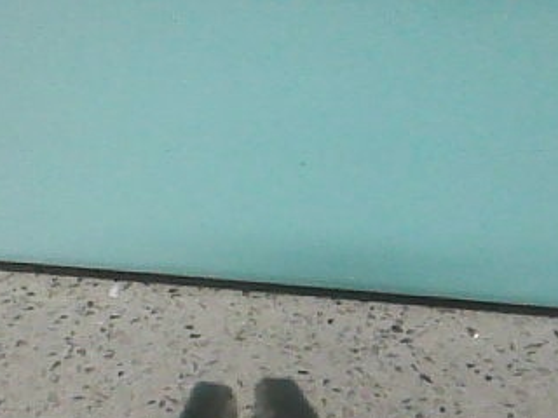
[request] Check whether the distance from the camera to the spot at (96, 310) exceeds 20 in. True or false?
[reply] False
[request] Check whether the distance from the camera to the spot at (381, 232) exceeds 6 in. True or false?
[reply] True
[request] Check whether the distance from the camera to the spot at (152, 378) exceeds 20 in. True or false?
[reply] False
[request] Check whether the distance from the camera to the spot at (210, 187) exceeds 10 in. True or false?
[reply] False
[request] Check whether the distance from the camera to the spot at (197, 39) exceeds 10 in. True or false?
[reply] False
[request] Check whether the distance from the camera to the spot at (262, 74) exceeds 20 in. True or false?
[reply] False
